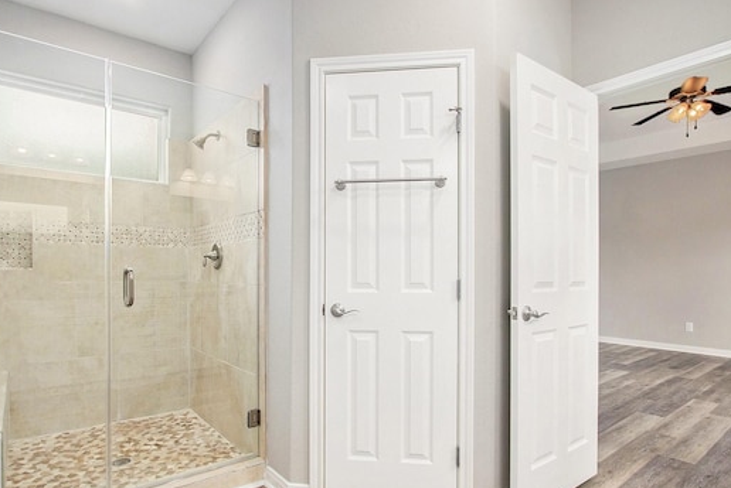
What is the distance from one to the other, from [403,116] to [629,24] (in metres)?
1.32

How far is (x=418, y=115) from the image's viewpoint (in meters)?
2.07

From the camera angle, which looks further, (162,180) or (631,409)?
(631,409)

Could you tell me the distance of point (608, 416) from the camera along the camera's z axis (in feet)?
11.0

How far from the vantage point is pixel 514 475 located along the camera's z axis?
1.89m

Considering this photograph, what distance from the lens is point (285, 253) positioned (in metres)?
2.18

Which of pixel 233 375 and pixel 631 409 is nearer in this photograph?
pixel 233 375

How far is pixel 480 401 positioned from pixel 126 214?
211 cm

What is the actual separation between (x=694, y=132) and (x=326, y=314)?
572 cm

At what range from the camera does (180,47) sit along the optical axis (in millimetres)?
3469

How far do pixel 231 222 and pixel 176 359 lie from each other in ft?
2.98

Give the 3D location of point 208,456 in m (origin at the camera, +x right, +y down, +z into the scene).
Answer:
(-0.87, 1.18, 2.27)

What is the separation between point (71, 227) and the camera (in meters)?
2.28

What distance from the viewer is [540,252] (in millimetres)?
2056

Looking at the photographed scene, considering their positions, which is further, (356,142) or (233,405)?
(233,405)

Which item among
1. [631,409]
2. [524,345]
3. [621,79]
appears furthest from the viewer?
[631,409]

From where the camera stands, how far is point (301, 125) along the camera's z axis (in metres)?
2.16

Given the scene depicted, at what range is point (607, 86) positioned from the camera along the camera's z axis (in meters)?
2.41

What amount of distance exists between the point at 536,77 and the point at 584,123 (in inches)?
18.3

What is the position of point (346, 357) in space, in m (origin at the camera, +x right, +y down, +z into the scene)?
(-0.10, 0.55, 2.05)

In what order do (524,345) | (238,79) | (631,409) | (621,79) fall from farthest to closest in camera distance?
(631,409), (238,79), (621,79), (524,345)

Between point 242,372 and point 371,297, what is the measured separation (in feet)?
3.21

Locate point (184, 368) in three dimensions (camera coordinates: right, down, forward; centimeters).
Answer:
(-112, 77, 254)
